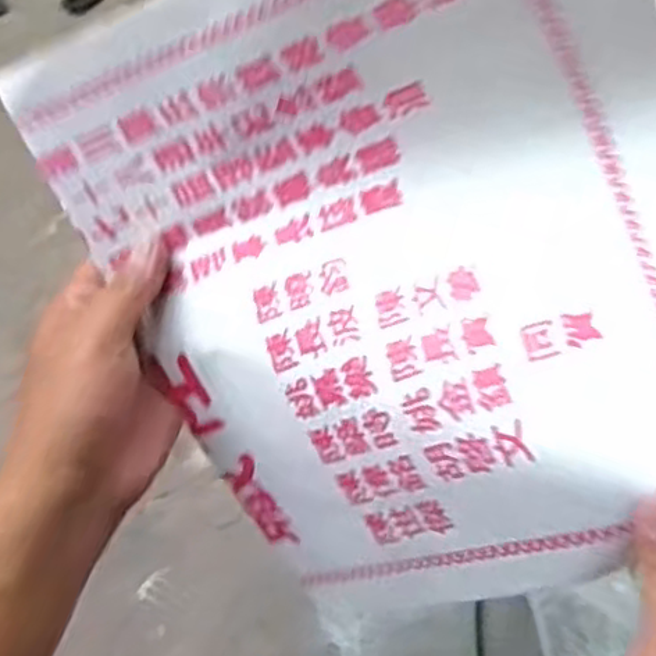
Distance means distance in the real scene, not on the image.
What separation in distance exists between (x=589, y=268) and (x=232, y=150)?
0.171m

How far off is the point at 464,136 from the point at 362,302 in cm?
8.6

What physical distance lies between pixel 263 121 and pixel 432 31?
89 mm

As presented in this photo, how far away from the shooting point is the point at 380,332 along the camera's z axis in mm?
378

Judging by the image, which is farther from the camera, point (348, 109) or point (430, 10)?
point (348, 109)

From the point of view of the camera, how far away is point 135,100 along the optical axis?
40.0cm

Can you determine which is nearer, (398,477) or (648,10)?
(648,10)

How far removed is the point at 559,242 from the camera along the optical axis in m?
0.358

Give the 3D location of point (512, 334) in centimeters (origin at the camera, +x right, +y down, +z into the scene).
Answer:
(7.7, 0.3, 35.4)

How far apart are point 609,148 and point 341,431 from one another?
0.564ft

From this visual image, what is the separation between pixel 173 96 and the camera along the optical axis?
39.3cm

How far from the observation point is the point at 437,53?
349 mm

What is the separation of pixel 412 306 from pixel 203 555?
4.284 feet

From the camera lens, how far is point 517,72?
348 mm

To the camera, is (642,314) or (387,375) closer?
(642,314)

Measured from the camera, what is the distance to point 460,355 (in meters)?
0.360

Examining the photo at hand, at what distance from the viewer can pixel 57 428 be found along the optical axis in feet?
1.325

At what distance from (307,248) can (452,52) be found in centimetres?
11.3

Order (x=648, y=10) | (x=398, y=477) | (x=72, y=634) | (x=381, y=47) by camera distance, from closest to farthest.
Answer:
1. (x=648, y=10)
2. (x=381, y=47)
3. (x=398, y=477)
4. (x=72, y=634)

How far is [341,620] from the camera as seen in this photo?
5.121 ft

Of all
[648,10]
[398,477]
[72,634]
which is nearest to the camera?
[648,10]

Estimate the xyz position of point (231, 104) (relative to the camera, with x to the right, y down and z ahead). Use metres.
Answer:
(-0.042, -0.100, 0.386)

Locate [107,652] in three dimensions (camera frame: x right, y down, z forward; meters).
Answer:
(-0.356, 0.532, 1.553)
